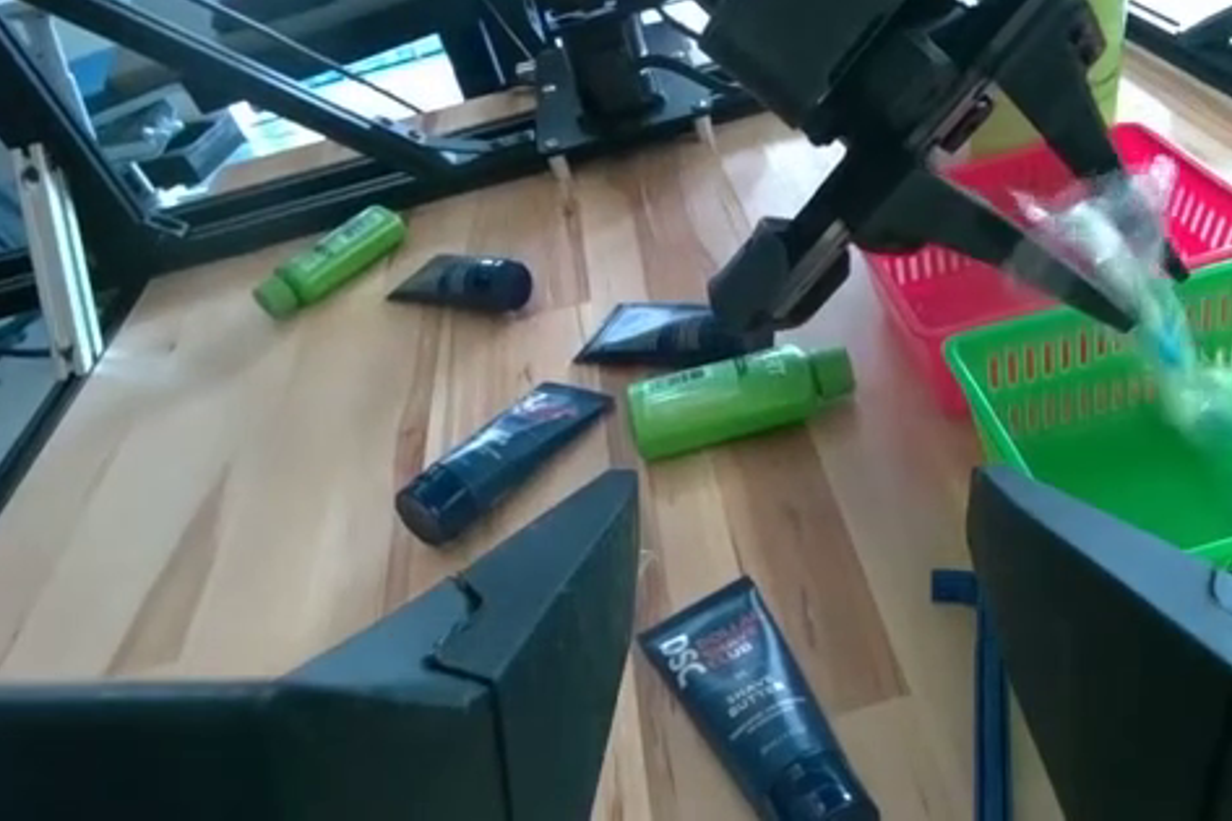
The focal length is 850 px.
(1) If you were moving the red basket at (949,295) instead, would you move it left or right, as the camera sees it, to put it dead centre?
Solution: Left.
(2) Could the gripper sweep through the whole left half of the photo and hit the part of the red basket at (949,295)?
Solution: No.
